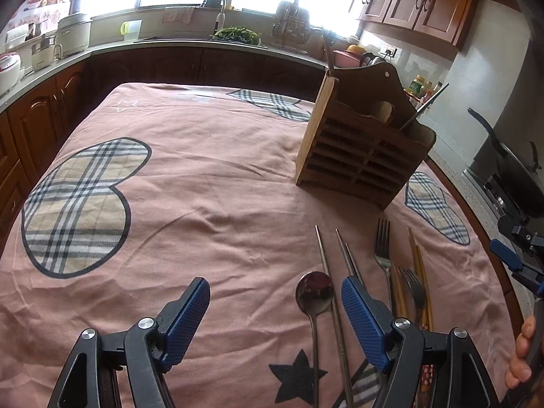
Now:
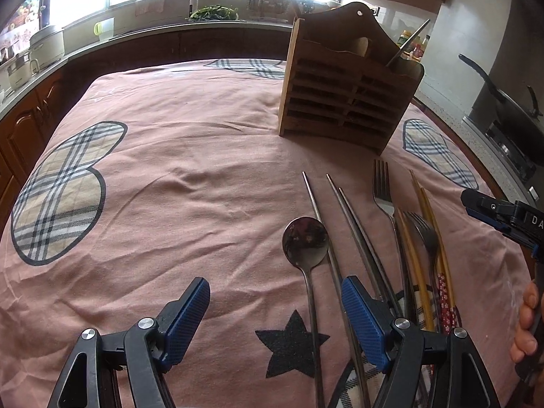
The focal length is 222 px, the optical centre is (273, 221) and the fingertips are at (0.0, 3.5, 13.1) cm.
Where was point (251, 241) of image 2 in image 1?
[268, 287]
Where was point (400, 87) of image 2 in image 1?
[412, 153]
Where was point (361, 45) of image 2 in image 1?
[384, 110]
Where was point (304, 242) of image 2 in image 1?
[315, 294]
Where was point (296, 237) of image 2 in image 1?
[308, 289]
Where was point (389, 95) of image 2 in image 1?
[401, 159]
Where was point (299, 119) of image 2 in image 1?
[317, 173]
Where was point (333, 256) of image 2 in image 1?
[335, 305]
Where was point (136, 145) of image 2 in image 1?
[161, 173]
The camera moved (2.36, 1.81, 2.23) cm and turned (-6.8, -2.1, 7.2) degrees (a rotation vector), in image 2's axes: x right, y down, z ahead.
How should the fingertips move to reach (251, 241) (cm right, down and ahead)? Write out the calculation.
Match in image 1: (268, 287)
Lens distortion: small
With the camera's turn undone = (268, 287) rotated by (6.8, 2.1, -7.2) degrees = (283, 259)
Parallax in x = 283 - 251 = 32 px
Pixels from centre = 283 - 273 = 10 px
Depth = (focal length × move right - pixels from centre × move ahead) / parallax = (222 × 2.36 - 10 × 2.23) / 32 = (523.92 - 22.3) / 32 = 501.62 / 32 = 15.7 cm
Right of the camera = (x - centre x) × depth / focal length = (251 - 273) × 15.7 / 222 = -1.6 cm
Down from the camera = (y - centre y) × depth / focal length = (241 - 221) × 15.7 / 222 = 1.4 cm
Offset = (right, down, depth) - fingertips = (-1.6, 1.4, 15.7) - (0.0, 3.5, 13.1) = (-1.6, -2.1, 2.6) cm
Would closing now pinch that exact spot? no
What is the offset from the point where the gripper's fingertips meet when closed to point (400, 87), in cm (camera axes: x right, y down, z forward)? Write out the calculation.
Match in image 1: (412, 153)
Lens distortion: too large to triangulate
Depth by eye ≈ 18.1 cm
Right of the camera ≈ 14.0 cm
Down from the camera ≈ -14.7 cm
Offset = (right, down, depth) - fingertips = (14.0, -14.7, 18.1) - (0.0, 3.5, 13.1) = (14.0, -18.2, 5.0) cm
Would closing now pinch that exact spot? no
